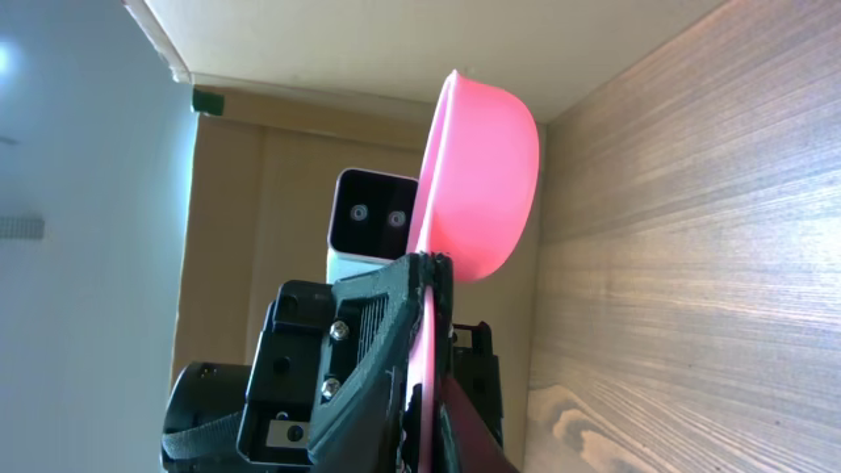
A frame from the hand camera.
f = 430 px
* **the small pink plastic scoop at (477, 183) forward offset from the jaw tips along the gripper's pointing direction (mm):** 47
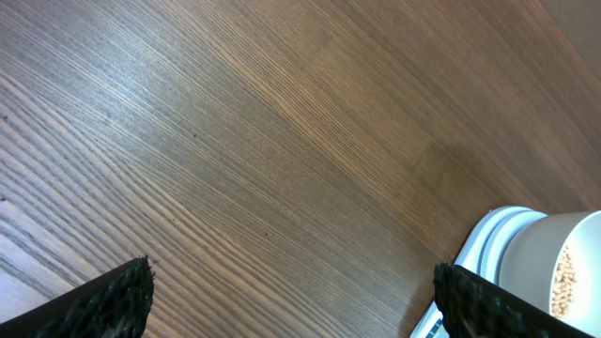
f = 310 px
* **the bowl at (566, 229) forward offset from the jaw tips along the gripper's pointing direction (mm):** 150
